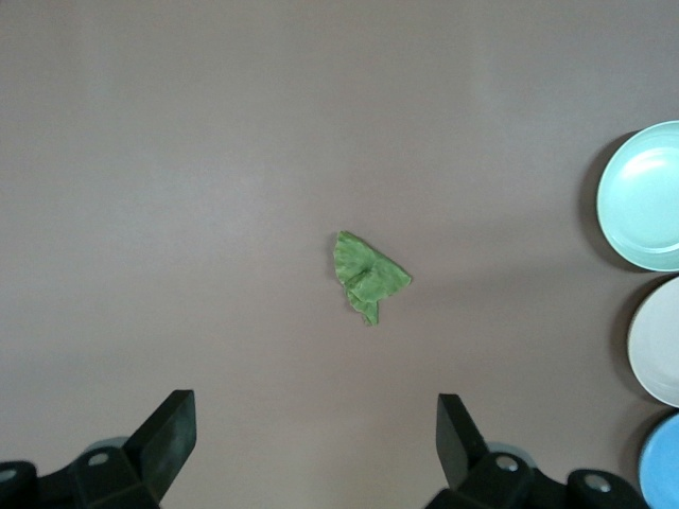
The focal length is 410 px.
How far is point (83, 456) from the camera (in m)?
0.106
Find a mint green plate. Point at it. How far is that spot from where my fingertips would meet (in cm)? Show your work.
Where the fingertips would meet: pixel (317, 414), depth ≈ 16.4 cm
Mint green plate: pixel (638, 200), depth ≈ 56.0 cm
Ahead = object depth - fingertip depth = 56.0 - 16.4 = 39.6 cm
Right of the fingertips ≈ 41.6 cm
Down from the fingertips ≈ -14.2 cm
Straight-line distance = sqrt(ahead^2 + right^2 + down^2) = sqrt(39.6^2 + 41.6^2 + (-14.2)^2) = 59.2 cm
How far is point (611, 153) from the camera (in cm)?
56.0
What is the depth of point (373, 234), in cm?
57.8
